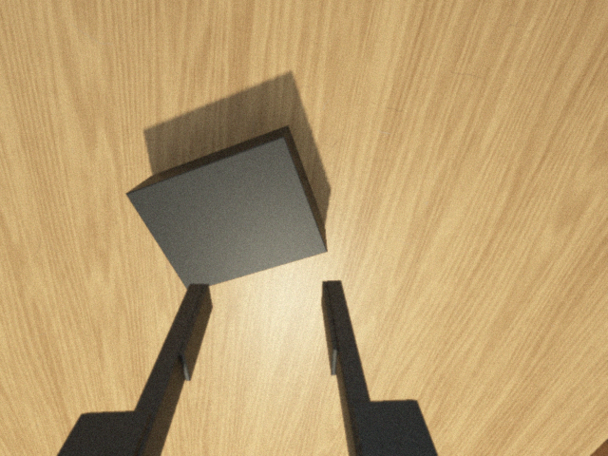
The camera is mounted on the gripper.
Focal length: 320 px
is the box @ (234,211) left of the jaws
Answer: Yes
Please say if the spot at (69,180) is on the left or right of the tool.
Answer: left
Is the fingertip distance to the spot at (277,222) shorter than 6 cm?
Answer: No
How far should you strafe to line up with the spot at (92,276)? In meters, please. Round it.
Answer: left by 0.19
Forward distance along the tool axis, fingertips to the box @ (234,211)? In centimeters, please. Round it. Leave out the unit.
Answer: 11
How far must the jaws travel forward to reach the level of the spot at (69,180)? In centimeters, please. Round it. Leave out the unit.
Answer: 16
